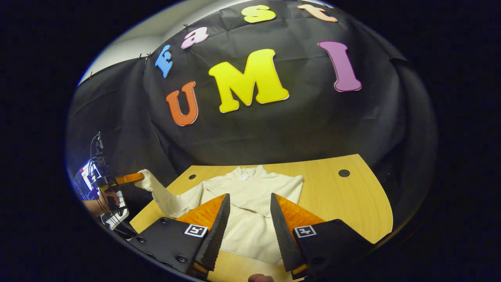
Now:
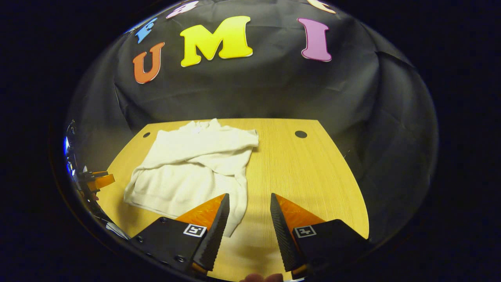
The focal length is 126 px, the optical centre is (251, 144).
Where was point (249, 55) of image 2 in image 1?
[286, 98]
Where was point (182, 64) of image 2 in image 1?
[221, 110]
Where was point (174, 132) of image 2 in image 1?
[221, 178]
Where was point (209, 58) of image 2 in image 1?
[248, 103]
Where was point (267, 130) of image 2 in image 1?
[312, 173]
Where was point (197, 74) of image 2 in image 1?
[238, 119]
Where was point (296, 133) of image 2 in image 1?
[340, 172]
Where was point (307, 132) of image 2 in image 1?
[350, 169]
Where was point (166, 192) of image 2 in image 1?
hidden
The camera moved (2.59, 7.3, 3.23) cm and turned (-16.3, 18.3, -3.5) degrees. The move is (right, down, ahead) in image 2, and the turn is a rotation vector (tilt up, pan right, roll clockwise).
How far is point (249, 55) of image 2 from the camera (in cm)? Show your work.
Match in image 1: (286, 98)
Lens distortion: too large to triangulate
Estimated depth: about 41.3 cm
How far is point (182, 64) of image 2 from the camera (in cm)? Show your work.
Match in image 1: (221, 110)
Lens distortion: too large to triangulate
Estimated depth: about 43.7 cm
